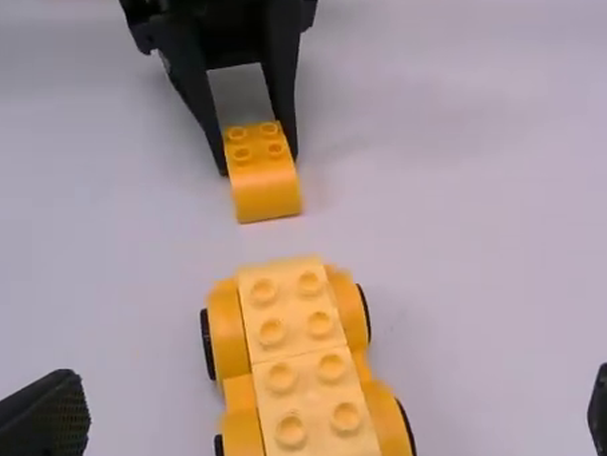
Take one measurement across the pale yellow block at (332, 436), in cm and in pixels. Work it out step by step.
Actual size ≈ 3.2 cm
Opposite edges: (265, 448), (375, 430)
Size in the image = √((375 − 265)² + (448 − 430)²) = 111 px
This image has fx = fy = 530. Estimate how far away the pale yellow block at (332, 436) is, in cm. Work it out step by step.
Depth = focal length × actual size / size in the image = 530 × 3.2 / 111 = 15.3 cm
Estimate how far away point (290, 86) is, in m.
0.266
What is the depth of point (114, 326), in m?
0.214
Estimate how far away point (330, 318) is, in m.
0.174
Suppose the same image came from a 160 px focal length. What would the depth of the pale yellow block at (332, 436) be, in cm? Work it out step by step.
Depth = focal length × actual size / size in the image = 160 × 3.2 / 111 = 4.6 cm
